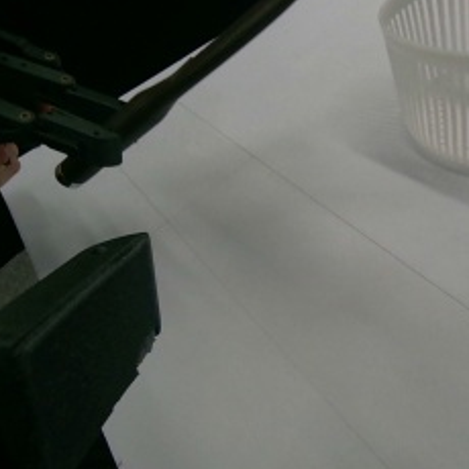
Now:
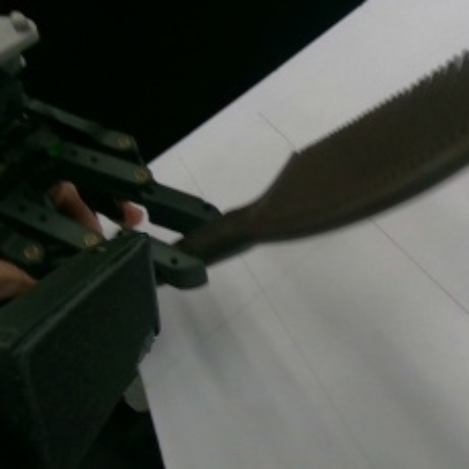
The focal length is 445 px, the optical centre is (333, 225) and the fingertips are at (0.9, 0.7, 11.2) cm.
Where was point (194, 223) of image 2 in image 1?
[109, 113]
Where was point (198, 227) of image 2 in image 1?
[112, 116]
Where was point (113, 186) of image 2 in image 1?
[39, 90]
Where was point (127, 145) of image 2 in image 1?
[52, 59]
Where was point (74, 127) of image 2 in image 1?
[4, 39]
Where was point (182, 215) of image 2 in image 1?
[99, 106]
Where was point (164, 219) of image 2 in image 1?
[86, 114]
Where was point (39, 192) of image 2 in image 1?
out of view
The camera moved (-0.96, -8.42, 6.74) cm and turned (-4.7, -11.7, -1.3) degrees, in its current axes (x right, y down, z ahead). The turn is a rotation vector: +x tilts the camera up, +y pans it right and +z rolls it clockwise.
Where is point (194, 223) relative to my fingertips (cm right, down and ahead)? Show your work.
Match in image 1: (109, 113)
Lens distortion: small
Without the rotation = (109, 113) rotated by (4.7, 11.7, 1.3) degrees = (213, 80)
Shift in y = 80 - 223 = -143 px
Pixels from centre = 80 - 225 = -145 px
Depth = (focal length × move down - pixels from centre × move ahead) / shift = (445 × (-8.42) - (-145) × 6.74) / (-143) = (-3746.9 - (-977.3)) / (-143) = -2769.6 / (-143) = 19.4 cm
Right of the camera = (x - centre x) × depth / focal length = (194 - 333) × 19.4 / 445 = -6.1 cm
Down from the camera = (y - centre y) × depth / focal length = (223 - 225) × 19.4 / 445 = -0.1 cm
Offset = (right, down, depth) - fingertips = (-6.1, -0.1, 19.4) - (0.9, 0.7, 11.2) = (-7.0, -0.8, 8.2) cm
Would closing now pinch that exact spot? no
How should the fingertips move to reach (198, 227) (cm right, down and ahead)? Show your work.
Match in image 1: (112, 116)
Lens distortion: small
Without the rotation = (112, 116) rotated by (4.7, 11.7, 1.3) degrees = (215, 82)
Shift in y = 82 - 227 = -145 px
Pixels from centre = 82 - 225 = -143 px
Depth = (focal length × move down - pixels from centre × move ahead) / shift = (445 × (-8.42) - (-143) × 6.74) / (-145) = (-3746.9 - (-963.82)) / (-145) = -2783.08 / (-145) = 19.2 cm
Right of the camera = (x - centre x) × depth / focal length = (198 - 333) × 19.2 / 445 = -5.8 cm
Down from the camera = (y - centre y) × depth / focal length = (227 - 225) × 19.2 / 445 = 0.1 cm
Offset = (right, down, depth) - fingertips = (-5.8, 0.1, 19.2) - (0.9, 0.7, 11.2) = (-6.7, -0.6, 8.0) cm
Would closing now pinch that exact spot? no
